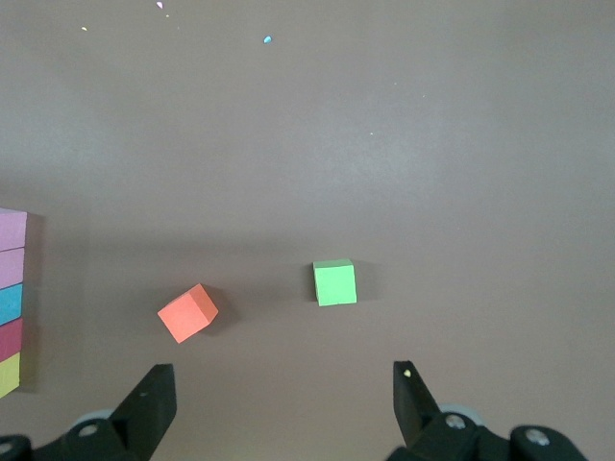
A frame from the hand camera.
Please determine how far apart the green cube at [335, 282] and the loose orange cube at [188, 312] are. approximately 0.233 metres
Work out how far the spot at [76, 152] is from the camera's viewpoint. approximately 0.603 metres
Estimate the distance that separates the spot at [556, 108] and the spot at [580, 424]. approximately 0.549 metres
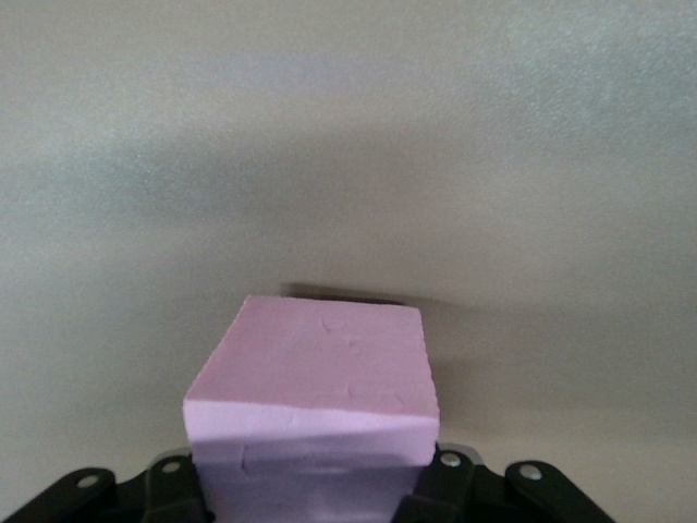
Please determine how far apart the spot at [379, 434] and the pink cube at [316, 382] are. approximately 0.019 metres
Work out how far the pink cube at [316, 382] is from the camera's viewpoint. approximately 0.104 metres
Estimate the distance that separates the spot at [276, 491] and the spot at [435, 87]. approximately 0.128 metres
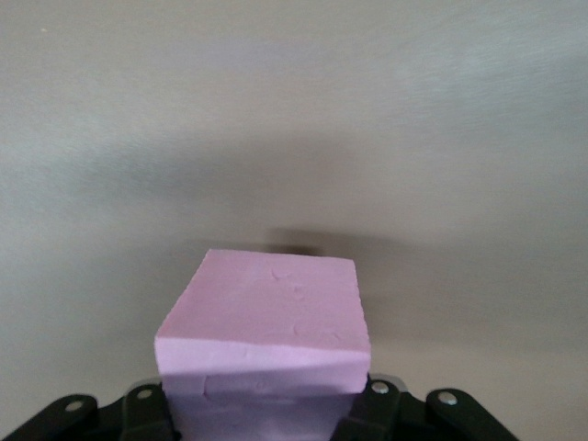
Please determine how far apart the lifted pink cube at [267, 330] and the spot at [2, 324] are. approximately 0.220 metres
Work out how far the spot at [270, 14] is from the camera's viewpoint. approximately 0.160 metres
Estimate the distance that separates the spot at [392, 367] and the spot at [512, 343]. approximately 0.065 metres
